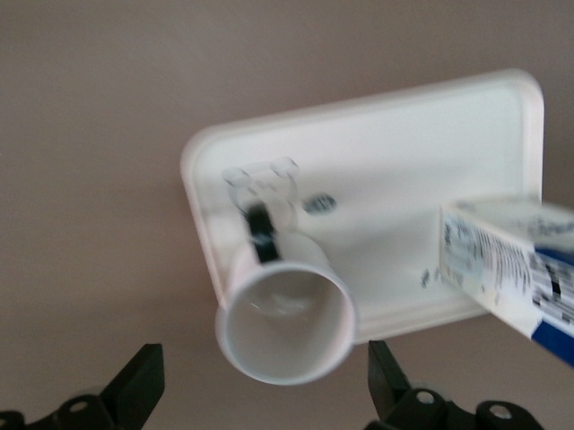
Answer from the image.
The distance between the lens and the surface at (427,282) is 340mm.
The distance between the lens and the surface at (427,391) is 106mm.
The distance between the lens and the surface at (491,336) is 367mm.
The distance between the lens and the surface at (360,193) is 308mm.
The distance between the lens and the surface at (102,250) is 296mm.
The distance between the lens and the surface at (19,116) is 262mm.
